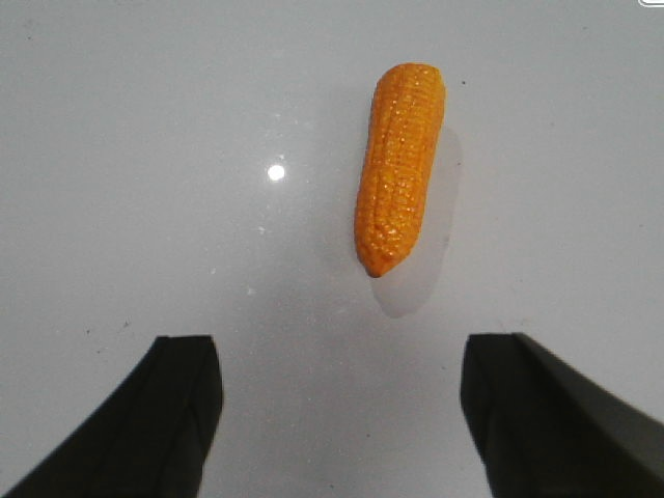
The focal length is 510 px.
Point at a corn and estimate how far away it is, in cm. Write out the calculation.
Location: (409, 95)
Endpoints: (380, 275), (415, 63)
Size in the image = √((415 - 380)² + (275 - 63)²) = 215 px
Actual size ≈ 13.0 cm
Depth = focal length × actual size / size in the image = 510 × 13.0 / 215 = 30.8 cm
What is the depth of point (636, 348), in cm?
27.1
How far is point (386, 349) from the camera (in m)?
0.285
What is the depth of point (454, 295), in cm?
29.3
